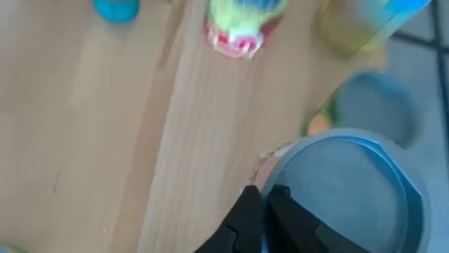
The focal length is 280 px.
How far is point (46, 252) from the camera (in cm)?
29.8
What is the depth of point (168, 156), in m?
0.207
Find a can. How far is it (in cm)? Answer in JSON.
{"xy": [242, 20], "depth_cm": 20.7}
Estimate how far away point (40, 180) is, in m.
0.317
